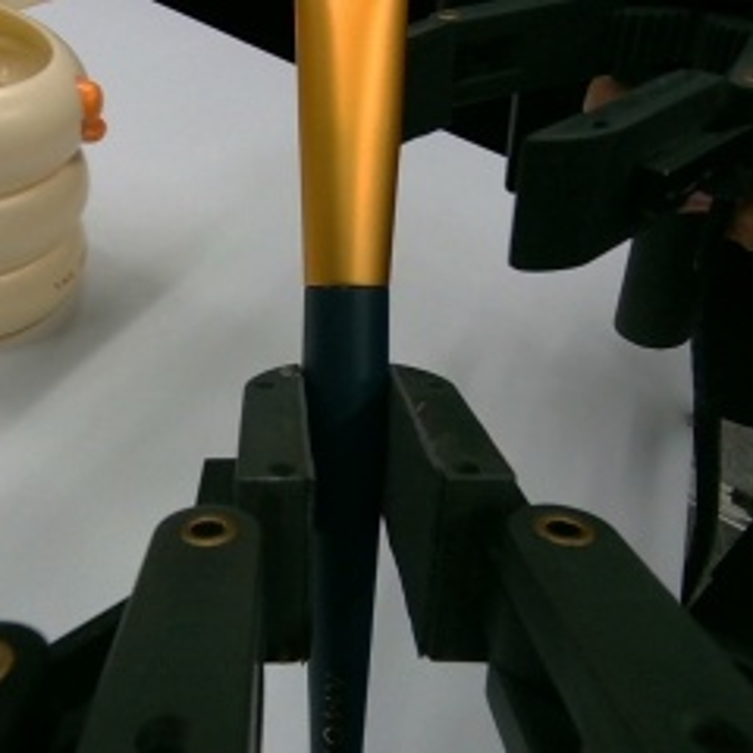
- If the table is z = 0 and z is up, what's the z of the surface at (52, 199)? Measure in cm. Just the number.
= 6.0
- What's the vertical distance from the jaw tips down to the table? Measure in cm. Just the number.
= 12.7
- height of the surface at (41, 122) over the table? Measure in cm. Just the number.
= 9.1
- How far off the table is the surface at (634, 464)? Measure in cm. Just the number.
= 0.0
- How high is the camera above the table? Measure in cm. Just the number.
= 21.0
